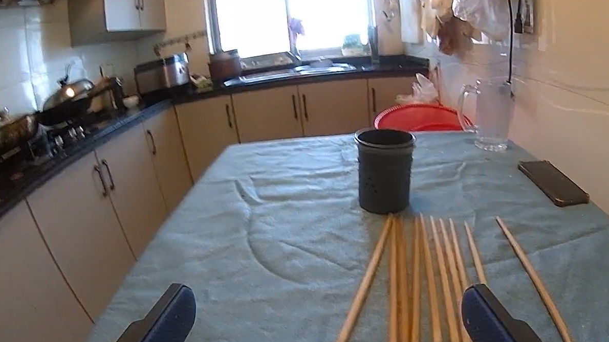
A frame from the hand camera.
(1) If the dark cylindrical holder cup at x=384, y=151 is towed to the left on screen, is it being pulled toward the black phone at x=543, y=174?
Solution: no
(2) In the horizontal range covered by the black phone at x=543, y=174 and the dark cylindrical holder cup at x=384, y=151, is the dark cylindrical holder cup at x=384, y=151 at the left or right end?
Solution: left
